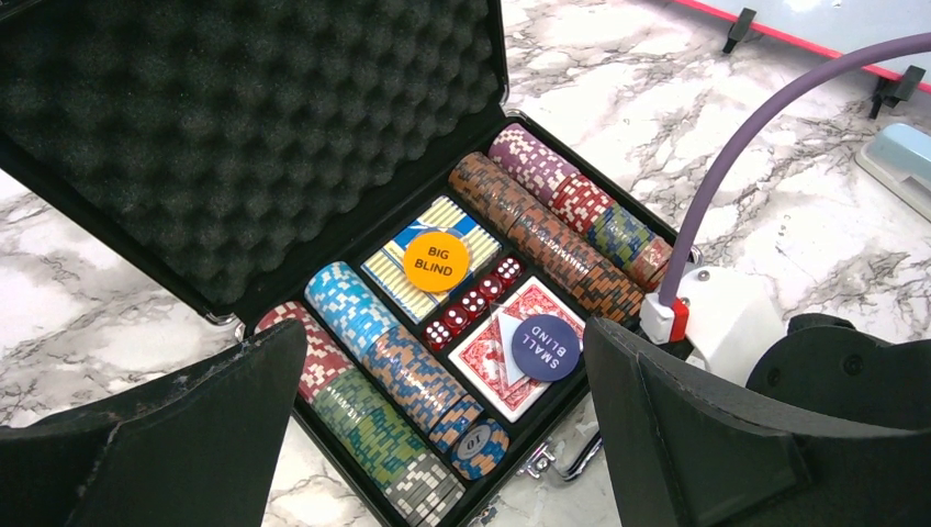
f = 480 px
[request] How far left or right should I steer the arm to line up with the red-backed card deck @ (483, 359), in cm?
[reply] 1.8cm to the right.
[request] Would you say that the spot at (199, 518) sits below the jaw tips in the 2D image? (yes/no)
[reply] Yes.
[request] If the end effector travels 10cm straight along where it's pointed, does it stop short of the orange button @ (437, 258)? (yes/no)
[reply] Yes.
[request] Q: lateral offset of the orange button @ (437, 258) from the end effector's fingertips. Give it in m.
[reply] 0.016m to the left.
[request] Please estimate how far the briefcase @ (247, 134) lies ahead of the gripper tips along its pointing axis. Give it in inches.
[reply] 6.3in.
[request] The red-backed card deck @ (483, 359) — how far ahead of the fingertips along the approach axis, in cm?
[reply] 8.7cm.
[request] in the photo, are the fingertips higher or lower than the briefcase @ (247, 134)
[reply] Lower.
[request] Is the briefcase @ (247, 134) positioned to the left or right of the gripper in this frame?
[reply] Left.
